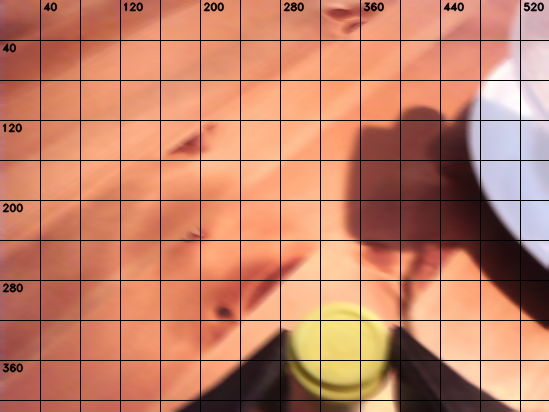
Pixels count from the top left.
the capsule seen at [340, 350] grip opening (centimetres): 2.8
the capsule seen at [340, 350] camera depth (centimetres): 12.2
